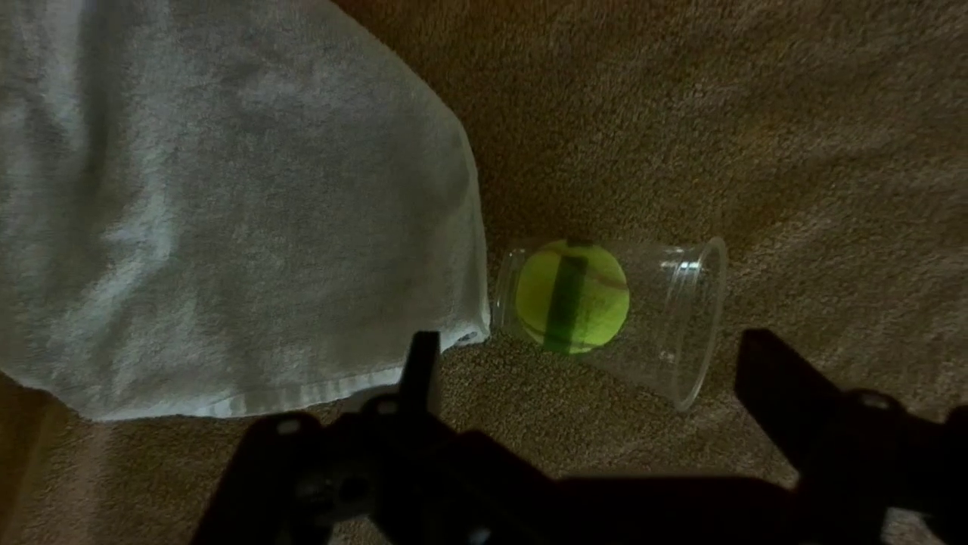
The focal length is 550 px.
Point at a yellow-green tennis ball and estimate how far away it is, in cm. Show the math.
Pixel: (572, 290)
Edge pixels: (516, 290), (628, 304)
Size in the image = √((628 − 516)² + (304 − 290)²) = 113 px
Real size ≈ 6.1 cm
Depth = focal length × real size ÷ size in the image = 550 × 6.1 ÷ 113 = 29.7 cm
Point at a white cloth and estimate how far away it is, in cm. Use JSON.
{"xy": [243, 228], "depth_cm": 33.3}
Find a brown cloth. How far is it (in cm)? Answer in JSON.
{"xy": [754, 119], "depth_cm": 31.9}
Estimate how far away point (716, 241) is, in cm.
31.6
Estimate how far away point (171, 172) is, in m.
0.32
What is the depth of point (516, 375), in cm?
36.1
